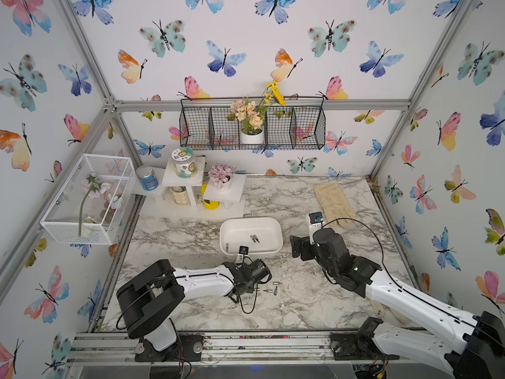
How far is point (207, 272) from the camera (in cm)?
56.2
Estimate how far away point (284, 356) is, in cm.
74.5
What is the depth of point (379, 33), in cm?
79.1
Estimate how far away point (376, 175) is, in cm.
123.4
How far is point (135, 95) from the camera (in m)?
0.945
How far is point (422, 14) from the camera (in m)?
0.749
